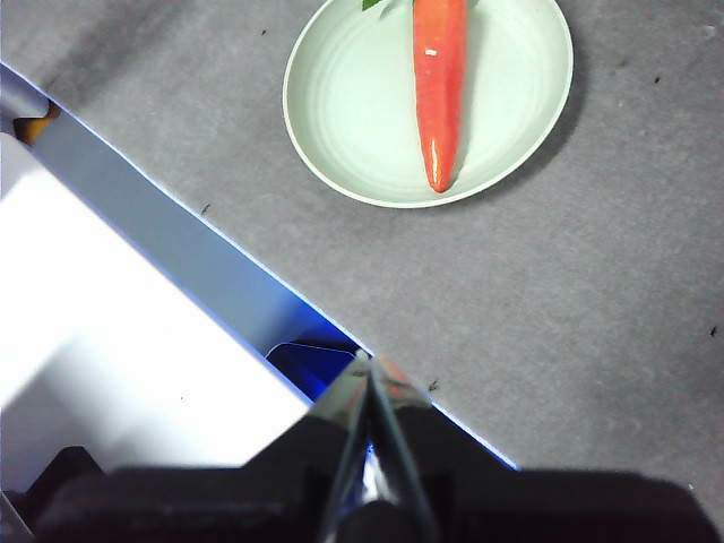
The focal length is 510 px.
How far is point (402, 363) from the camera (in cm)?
32.9
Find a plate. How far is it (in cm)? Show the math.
Pixel: (351, 119)
Edge pixels: (283, 104), (563, 104)
Apparent size = 563 − 283 = 280 px
True size ≈ 19.3 cm
Distance from the camera = focal length × true size ÷ apparent size = 510 × 19.3 ÷ 280 = 35.2 cm
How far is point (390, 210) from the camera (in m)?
0.359
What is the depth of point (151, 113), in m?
0.433
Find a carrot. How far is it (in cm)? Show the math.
Pixel: (438, 19)
Edge pixels: (416, 96), (460, 96)
Apparent size = 460 − 416 = 44 px
True size ≈ 3.0 cm
Distance from the camera = focal length × true size ÷ apparent size = 510 × 3.0 ÷ 44 = 34.8 cm
